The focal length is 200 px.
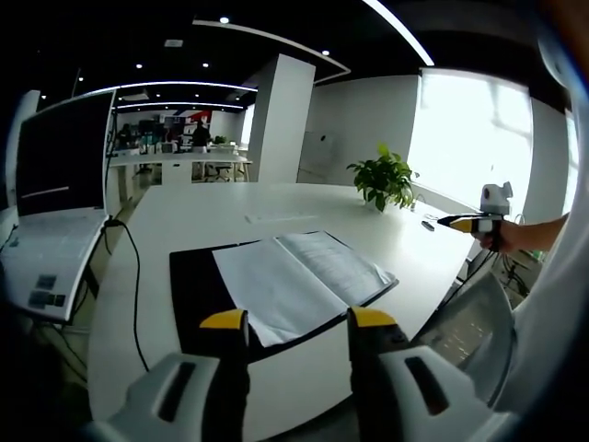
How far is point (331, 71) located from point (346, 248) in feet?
12.812

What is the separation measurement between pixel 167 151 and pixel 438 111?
493.1 centimetres

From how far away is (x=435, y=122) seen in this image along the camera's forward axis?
186.7 centimetres

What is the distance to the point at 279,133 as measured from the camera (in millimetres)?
2836

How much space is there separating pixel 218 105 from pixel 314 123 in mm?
4405

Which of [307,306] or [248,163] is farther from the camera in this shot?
[248,163]

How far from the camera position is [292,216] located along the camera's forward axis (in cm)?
75.6

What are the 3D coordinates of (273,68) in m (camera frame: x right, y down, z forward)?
(-0.380, -2.412, 2.366)

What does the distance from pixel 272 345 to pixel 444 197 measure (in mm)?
2539

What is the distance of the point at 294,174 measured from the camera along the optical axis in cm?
332.3

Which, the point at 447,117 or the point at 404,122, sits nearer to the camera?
the point at 447,117

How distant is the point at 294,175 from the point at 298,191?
2.252 metres

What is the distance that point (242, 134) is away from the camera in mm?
5772

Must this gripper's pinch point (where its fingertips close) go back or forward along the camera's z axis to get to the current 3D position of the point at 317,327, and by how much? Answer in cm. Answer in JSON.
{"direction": "forward", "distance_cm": 17.6}

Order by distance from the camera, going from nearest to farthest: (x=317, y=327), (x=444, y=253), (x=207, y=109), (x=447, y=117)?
1. (x=317, y=327)
2. (x=444, y=253)
3. (x=447, y=117)
4. (x=207, y=109)

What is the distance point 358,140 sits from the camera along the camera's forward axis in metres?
2.953

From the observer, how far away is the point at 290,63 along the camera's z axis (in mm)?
2357

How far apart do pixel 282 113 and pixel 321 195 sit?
2204 millimetres

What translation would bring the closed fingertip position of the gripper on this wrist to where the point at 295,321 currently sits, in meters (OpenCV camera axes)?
(-0.007, 0.111, 0.179)

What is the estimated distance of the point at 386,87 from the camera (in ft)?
7.674

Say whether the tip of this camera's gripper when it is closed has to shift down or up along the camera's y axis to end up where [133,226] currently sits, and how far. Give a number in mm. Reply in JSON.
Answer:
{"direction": "up", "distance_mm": 38}

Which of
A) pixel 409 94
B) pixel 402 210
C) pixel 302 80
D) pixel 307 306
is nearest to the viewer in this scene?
pixel 307 306

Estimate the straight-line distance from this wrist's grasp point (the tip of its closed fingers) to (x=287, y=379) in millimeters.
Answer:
176

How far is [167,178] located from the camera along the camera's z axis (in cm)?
193.3

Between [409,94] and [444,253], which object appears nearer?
[444,253]

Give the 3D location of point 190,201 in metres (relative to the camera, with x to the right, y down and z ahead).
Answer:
(-0.461, -0.084, 0.746)

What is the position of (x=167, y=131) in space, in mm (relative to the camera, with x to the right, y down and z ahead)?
(-3202, -2192, 3583)
